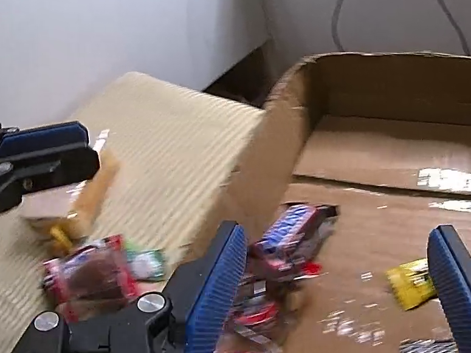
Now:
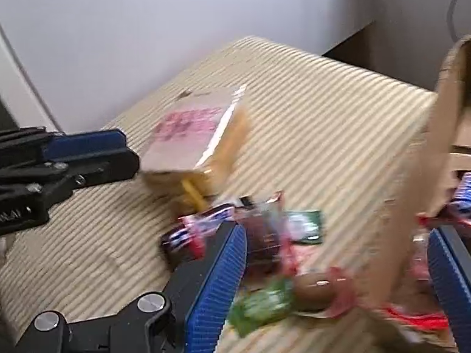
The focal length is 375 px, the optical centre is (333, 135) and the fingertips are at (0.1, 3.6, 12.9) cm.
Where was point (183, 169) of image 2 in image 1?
[53, 215]
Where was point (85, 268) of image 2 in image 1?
out of view
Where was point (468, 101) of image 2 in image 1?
[315, 126]
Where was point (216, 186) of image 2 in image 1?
[84, 229]
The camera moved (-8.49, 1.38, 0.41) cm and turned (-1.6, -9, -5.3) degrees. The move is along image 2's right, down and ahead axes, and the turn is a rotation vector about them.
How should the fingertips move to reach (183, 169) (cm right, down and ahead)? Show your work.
Match in image 1: (53, 215)
Lens distortion: too large to triangulate
Depth by eye ≈ 28.4 cm
Right of the camera ≈ -12.1 cm
Down from the camera ≈ 2.7 cm
From the fingertips = (right, down, depth) - fingertips = (-12.1, 2.7, 28.4) - (0.1, 3.6, 12.9) = (-12.2, -0.9, 15.5) cm
Between the fingers? no
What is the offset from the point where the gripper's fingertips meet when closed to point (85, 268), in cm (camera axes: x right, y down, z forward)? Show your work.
Match in image 1: out of view, so can't triangulate
Depth by eye ≈ 25.6 cm
Right of the camera ≈ -21.3 cm
Down from the camera ≈ 11.5 cm
From the fingertips = (right, down, depth) - fingertips = (-21.3, 11.5, 25.6) - (0.1, 3.6, 12.9) = (-21.4, 7.9, 12.7) cm
Between the fingers? no
